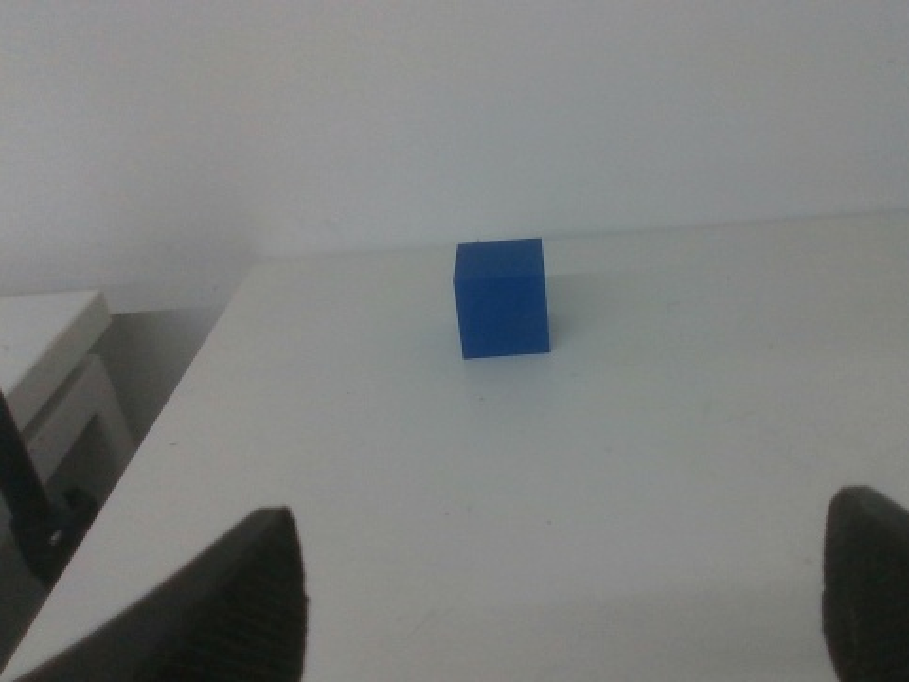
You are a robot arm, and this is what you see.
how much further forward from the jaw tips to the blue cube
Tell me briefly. I'd say 13.7in.
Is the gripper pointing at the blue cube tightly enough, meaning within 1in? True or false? false
